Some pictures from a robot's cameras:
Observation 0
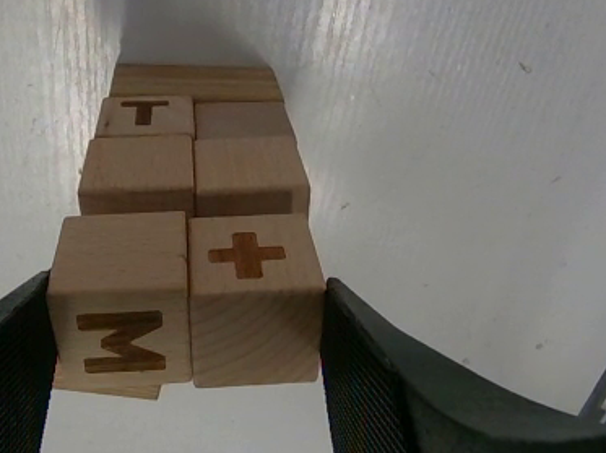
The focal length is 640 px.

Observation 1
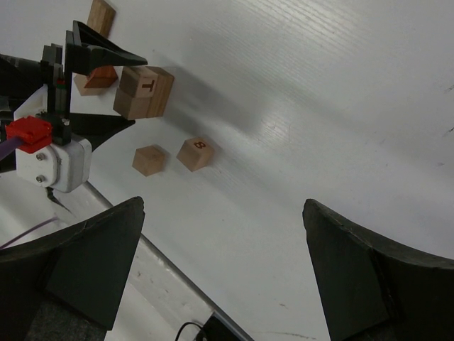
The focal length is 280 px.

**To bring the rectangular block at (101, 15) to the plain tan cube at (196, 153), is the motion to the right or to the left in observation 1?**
right

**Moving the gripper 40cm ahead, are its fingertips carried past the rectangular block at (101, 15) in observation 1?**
yes

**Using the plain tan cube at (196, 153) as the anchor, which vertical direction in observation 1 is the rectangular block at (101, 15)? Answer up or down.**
up

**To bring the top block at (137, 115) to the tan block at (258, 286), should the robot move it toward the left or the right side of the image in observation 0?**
right

